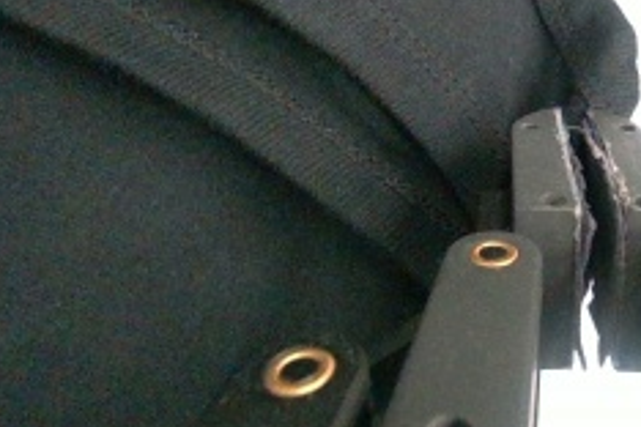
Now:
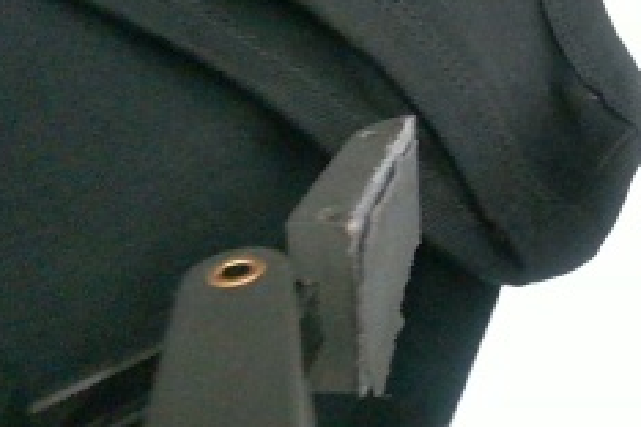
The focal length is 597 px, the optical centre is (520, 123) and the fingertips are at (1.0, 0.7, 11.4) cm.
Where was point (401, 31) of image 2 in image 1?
[369, 26]
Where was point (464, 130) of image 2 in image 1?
[452, 139]
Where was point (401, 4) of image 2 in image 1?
out of view
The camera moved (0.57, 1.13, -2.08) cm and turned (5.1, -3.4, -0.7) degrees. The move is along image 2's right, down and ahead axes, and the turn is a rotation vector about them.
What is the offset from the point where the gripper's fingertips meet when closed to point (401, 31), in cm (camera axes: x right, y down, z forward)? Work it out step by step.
Same point in image 1: (369, 26)
Lens distortion: small
Without the rotation = (369, 26) rotated by (-5.1, 3.4, 0.7) degrees = (408, 79)
Shift in y = 79 − 31 = 48 px
Pixels from centre = 79 − 123 = -44 px
Depth = (focal length × move down − pixels from centre × move ahead) / shift = (597 × 1.13 − (-44) × (-2.08)) / 48 = (674.61 − 91.52) / 48 = 583.09 / 48 = 12.1 cm
Right of the camera = (x − centre x) × depth / focal length = (401 − 520) × 12.1 / 597 = -2.4 cm
Down from the camera = (y − centre y) × depth / focal length = (31 − 123) × 12.1 / 597 = -1.9 cm
Offset = (right, down, depth) − fingertips = (-2.4, -1.9, 12.1) − (1.0, 0.7, 11.4) = (-3.4, -2.6, 0.7) cm
Between the fingers? no
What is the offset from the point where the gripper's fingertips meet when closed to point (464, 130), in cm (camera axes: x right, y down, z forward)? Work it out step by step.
Same point in image 1: (452, 139)
Lens distortion: small
Without the rotation = (452, 139) rotated by (-5.1, 3.4, 0.7) degrees = (487, 192)
Shift in y = 192 − 130 = 62 px
Pixels from centre = 192 − 123 = 69 px
Depth = (focal length × move down − pixels from centre × move ahead) / shift = (597 × 1.13 − 69 × (-2.08)) / 62 = (674.61 − (-143.52)) / 62 = 818.13 / 62 = 13.2 cm
Right of the camera = (x − centre x) × depth / focal length = (464 − 520) × 13.2 / 597 = -1.2 cm
Down from the camera = (y − centre y) × depth / focal length = (130 − 123) × 13.2 / 597 = 0.2 cm
Offset = (right, down, depth) − fingertips = (-1.2, 0.2, 13.2) − (1.0, 0.7, 11.4) = (-2.2, -0.5, 1.8) cm
Between the fingers? no
